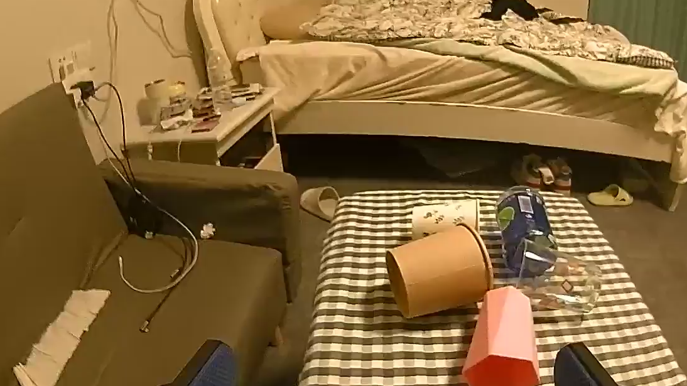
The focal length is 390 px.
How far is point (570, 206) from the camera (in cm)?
58.3
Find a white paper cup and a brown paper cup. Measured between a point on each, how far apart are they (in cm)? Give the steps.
White paper cup: at (431, 219), depth ≈ 45.9 cm
Brown paper cup: at (441, 270), depth ≈ 36.7 cm
Difference in the image plane ≈ 5.2 cm
Depth difference = 45.9 − 36.7 = 9.2 cm
Distance = √(difference in the image plane² + depth difference²) = √(5.2² + 9.2²) = 10.6 cm
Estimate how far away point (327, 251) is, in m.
0.499
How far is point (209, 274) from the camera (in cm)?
74.8
